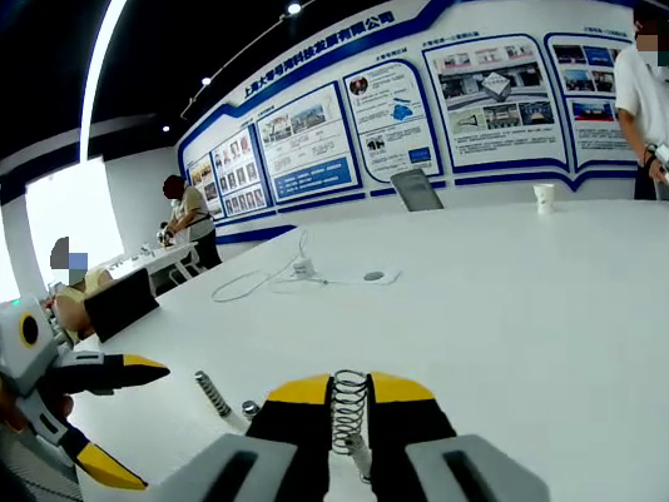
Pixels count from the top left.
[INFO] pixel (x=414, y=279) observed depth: 0.4 m
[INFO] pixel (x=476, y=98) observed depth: 1.5 m
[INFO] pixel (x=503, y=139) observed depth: 1.5 m
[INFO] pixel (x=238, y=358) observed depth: 0.3 m
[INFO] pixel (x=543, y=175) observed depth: 1.5 m
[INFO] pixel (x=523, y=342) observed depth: 0.2 m
